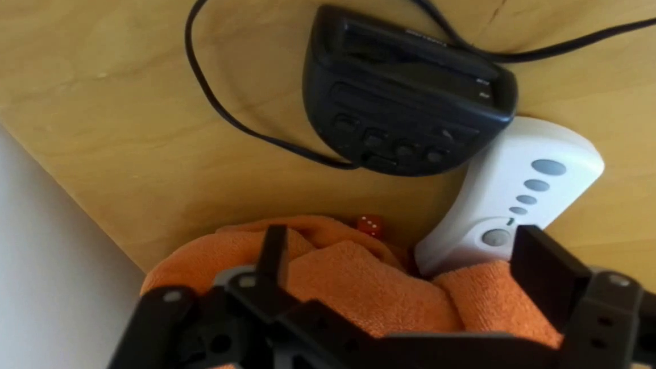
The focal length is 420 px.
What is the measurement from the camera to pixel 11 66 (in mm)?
230

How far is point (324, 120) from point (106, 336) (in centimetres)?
30.3

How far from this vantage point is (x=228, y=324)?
0.364 feet

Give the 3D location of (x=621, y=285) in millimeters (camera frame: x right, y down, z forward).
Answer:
(79, 27, 113)

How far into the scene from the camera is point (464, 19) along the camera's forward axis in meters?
0.195

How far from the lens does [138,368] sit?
0.270 feet

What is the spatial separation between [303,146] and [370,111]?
75mm

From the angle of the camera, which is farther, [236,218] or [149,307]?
[236,218]

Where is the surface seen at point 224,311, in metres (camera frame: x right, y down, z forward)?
(-0.028, 0.034, 0.110)

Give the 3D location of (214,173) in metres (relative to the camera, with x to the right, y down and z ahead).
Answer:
(-0.075, -0.007, 0.271)

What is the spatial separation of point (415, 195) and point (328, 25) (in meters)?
0.130

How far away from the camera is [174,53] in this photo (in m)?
0.218

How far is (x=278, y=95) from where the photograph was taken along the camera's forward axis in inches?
9.03

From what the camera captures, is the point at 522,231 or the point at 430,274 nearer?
the point at 522,231

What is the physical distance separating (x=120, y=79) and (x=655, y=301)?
0.251m

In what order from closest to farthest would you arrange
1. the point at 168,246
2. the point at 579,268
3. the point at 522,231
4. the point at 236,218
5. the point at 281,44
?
the point at 579,268 → the point at 522,231 → the point at 281,44 → the point at 236,218 → the point at 168,246

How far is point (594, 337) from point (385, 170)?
137 millimetres

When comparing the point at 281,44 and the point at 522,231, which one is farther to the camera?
the point at 281,44

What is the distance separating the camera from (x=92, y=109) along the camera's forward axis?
24.5 cm

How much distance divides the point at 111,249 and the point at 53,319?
0.072 meters

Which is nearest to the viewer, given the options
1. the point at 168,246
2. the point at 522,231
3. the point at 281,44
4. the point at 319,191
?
the point at 522,231

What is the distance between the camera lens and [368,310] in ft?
0.671

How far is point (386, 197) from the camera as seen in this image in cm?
27.4
